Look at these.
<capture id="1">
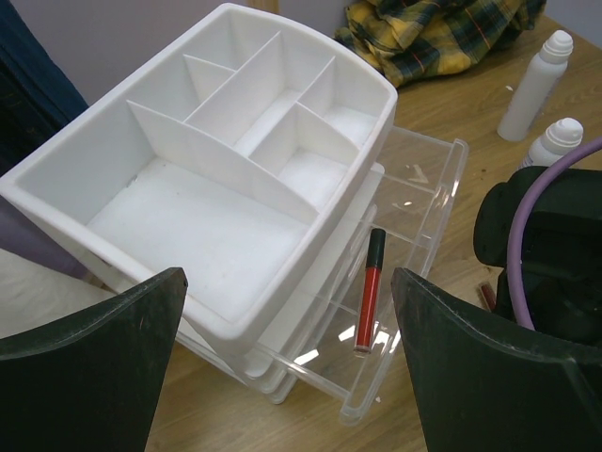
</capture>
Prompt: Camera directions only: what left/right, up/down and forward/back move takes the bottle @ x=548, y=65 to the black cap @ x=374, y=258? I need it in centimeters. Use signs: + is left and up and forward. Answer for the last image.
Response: +25.5, -23.3, -16.4

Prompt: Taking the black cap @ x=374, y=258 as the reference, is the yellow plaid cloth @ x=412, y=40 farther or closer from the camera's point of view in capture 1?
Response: farther

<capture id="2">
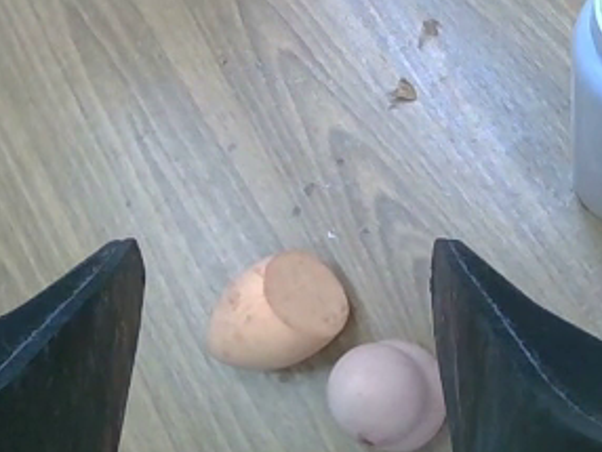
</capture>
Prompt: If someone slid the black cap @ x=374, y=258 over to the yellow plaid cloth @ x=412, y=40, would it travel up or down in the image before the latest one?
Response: up

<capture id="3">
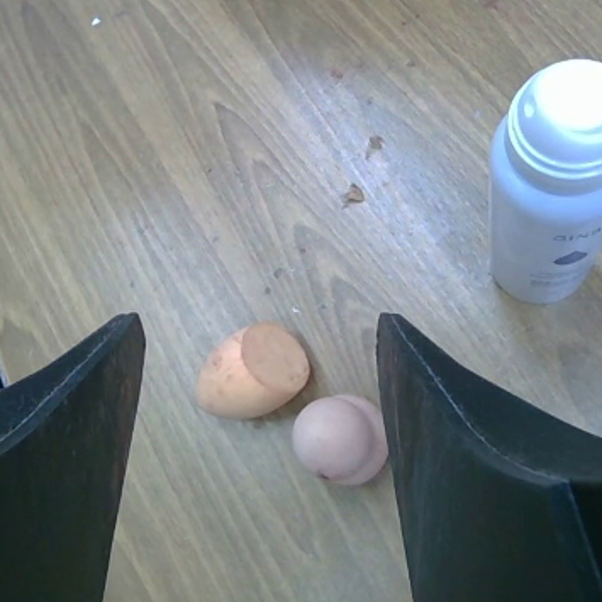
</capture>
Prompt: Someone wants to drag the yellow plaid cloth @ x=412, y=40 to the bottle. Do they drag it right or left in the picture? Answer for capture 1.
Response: right

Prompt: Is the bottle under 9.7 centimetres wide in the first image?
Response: Yes.

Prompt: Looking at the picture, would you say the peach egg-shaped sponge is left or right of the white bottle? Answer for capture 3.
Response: left

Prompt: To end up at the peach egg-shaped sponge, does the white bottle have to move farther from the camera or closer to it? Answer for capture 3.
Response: farther

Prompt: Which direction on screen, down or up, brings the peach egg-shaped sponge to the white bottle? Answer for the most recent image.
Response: up

